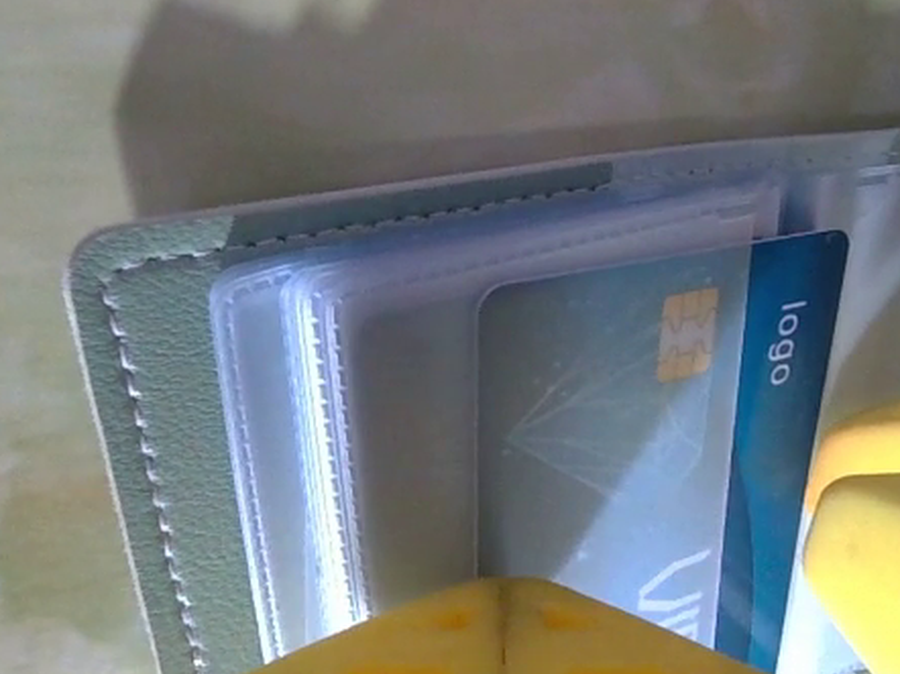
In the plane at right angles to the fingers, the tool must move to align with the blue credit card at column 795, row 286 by 36 mm to the right and 27 mm up.
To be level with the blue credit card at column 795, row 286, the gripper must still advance 22 mm.
